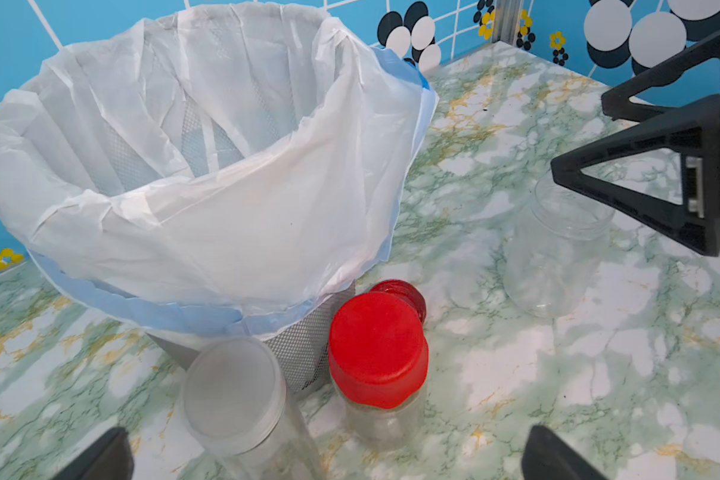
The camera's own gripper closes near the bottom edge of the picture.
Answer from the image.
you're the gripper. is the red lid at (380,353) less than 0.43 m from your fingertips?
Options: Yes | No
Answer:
Yes
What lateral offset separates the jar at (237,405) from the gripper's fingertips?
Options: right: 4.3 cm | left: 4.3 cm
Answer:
left: 4.3 cm
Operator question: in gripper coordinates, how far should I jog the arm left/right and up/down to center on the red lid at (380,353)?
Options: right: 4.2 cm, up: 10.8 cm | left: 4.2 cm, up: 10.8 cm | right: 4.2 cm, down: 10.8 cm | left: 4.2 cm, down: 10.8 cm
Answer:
right: 4.2 cm, down: 10.8 cm
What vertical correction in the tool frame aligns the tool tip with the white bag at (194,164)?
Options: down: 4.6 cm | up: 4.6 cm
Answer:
down: 4.6 cm
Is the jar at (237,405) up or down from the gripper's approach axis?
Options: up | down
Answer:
down
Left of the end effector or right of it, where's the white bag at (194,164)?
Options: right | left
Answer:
left
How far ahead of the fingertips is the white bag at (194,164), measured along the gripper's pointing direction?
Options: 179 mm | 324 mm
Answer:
324 mm
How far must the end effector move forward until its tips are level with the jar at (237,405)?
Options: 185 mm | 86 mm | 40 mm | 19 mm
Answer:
86 mm
